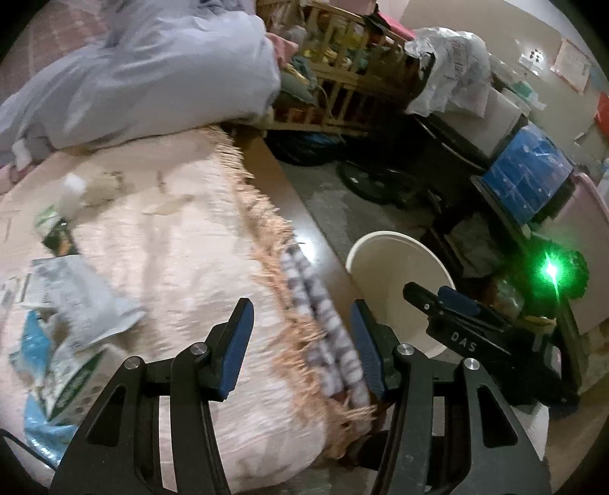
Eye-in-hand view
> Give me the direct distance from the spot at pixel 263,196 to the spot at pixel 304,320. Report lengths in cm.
15.8 cm.
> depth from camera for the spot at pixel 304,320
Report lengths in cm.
19.6 cm.
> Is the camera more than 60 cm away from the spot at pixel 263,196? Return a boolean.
False
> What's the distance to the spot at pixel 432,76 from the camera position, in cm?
61.3 cm.
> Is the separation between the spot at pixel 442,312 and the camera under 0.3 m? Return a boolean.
True
